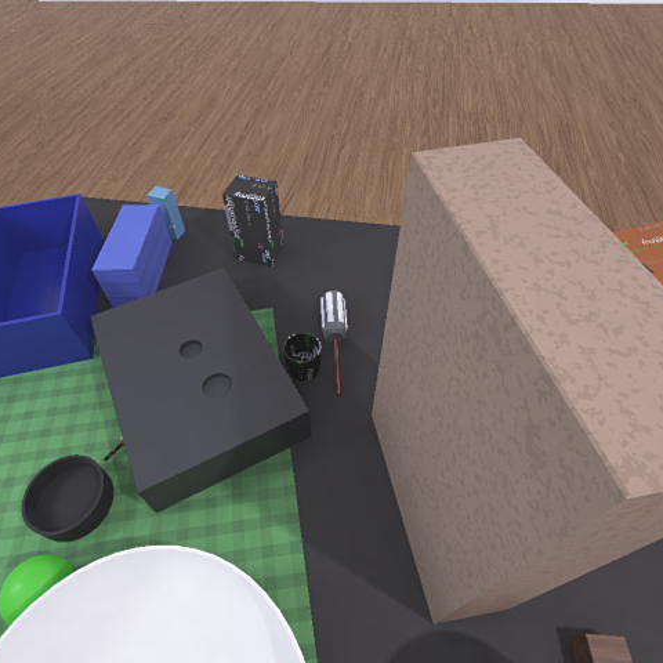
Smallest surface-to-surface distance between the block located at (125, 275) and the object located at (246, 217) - 0.076 m
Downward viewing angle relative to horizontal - 51°
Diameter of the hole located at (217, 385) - 0.022 m
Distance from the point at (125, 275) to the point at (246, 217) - 0.124 m
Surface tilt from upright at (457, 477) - 0°
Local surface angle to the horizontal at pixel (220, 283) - 0°
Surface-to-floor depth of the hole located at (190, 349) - 0.005 m
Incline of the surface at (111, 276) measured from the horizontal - 89°
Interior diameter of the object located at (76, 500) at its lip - 0.051 m
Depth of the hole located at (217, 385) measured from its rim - 0.005 m
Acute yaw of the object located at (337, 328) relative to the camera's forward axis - 3°
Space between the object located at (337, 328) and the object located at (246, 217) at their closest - 0.076 m
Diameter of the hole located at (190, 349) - 0.019 m
